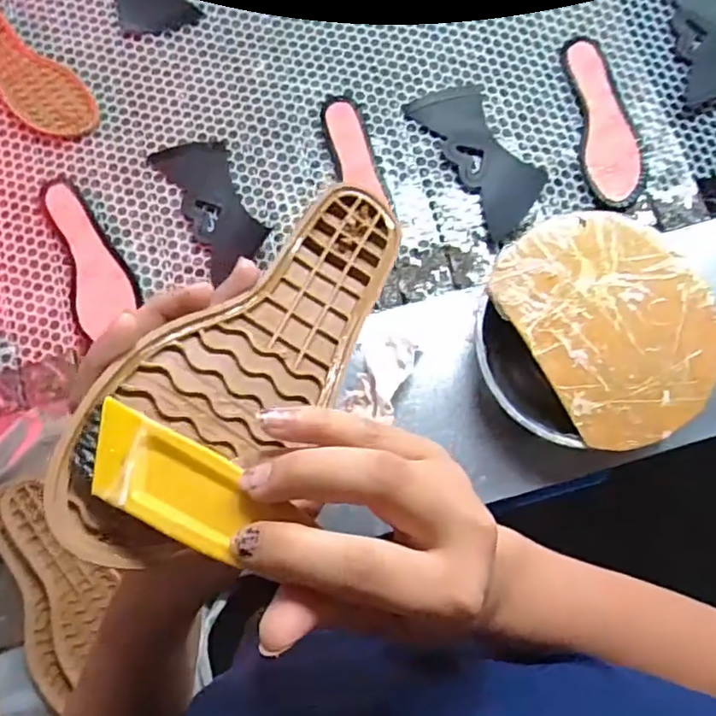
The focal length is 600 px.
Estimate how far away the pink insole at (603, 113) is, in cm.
76.4
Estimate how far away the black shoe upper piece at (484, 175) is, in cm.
75.6
